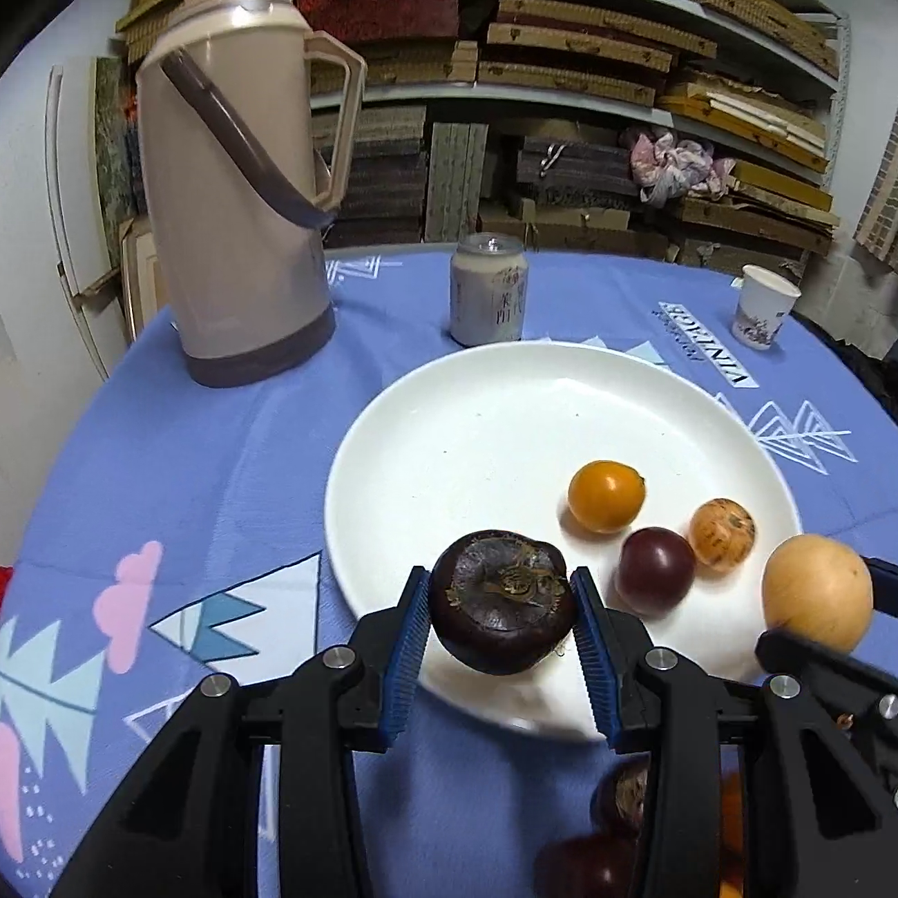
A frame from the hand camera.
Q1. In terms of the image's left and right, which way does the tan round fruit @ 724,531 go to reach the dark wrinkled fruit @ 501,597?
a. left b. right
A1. a

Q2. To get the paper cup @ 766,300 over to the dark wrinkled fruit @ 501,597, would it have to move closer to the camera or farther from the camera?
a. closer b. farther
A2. a

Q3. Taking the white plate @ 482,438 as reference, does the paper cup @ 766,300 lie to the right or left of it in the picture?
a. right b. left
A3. a

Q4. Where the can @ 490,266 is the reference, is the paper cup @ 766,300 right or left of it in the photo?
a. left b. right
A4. b

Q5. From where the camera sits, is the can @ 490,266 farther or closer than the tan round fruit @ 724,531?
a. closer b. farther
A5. b

